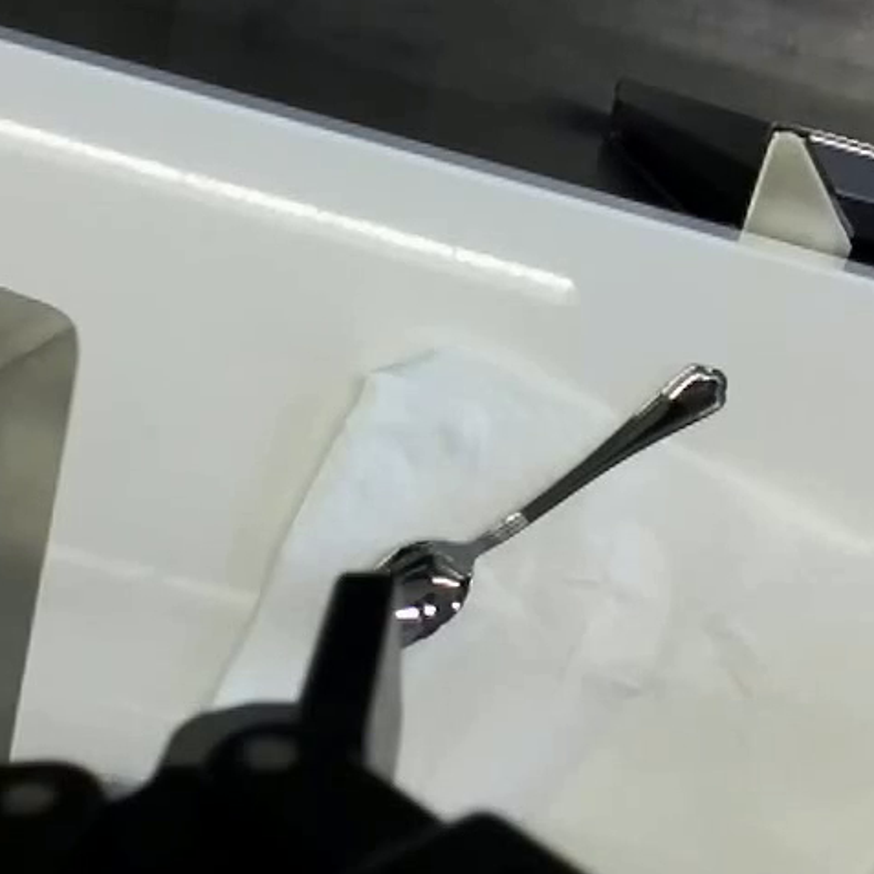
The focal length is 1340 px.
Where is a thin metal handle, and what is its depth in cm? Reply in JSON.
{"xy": [691, 394], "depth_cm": 49.0}
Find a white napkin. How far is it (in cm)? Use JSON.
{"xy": [700, 691], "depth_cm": 52.9}
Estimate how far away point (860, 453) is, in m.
0.497
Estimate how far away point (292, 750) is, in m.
0.116
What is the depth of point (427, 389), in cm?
48.9
